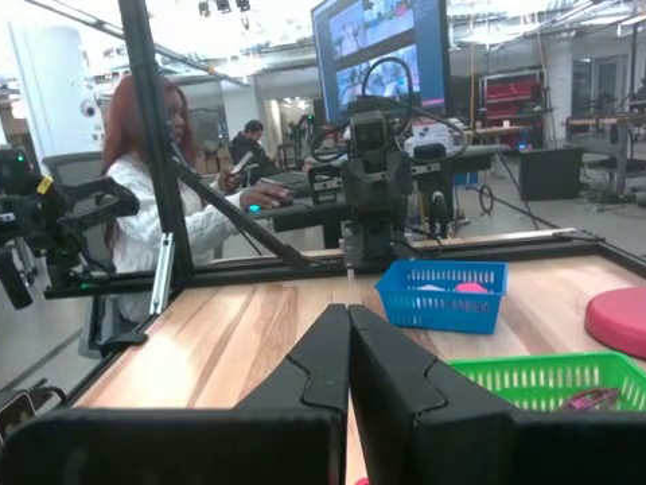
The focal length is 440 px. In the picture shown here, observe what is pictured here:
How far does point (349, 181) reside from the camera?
0.589 meters

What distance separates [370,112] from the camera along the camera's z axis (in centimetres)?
60.7

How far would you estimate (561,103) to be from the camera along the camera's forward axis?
4379 millimetres

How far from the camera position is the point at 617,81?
13.755 feet

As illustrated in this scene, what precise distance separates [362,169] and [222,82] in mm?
4133

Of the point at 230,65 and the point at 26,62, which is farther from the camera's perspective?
the point at 230,65

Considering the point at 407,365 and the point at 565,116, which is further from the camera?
the point at 565,116

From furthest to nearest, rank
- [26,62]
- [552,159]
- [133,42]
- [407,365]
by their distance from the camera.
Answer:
[552,159], [26,62], [133,42], [407,365]

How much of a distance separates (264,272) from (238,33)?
4005 millimetres

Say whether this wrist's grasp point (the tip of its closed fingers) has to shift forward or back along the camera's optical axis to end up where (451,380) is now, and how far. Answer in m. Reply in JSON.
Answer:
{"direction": "back", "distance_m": 0.041}

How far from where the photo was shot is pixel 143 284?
810mm

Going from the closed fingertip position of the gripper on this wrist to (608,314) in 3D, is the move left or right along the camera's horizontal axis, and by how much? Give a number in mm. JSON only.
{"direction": "right", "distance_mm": 304}

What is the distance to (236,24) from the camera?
13.560 ft

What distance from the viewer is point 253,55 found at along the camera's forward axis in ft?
13.883

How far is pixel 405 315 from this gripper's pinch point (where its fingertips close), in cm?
45.5

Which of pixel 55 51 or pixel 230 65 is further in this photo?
pixel 230 65

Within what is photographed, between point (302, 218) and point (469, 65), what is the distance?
3.882m

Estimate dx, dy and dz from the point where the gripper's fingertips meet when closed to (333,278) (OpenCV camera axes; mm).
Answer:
(11, 44, 666)

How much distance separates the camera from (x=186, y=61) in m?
4.146

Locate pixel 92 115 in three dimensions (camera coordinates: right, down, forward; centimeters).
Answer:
(-185.6, -102.2, 342.2)

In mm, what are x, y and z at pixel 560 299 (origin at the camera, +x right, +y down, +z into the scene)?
(318, 77, 596)

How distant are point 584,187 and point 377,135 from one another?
14.845 feet

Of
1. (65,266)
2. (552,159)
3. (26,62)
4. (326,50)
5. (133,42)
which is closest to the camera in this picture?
(133,42)

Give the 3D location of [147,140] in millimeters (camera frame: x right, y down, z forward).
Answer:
(-297, -172, 724)

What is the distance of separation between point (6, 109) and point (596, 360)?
5.191 metres

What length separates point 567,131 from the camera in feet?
14.294

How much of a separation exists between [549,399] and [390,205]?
419 mm
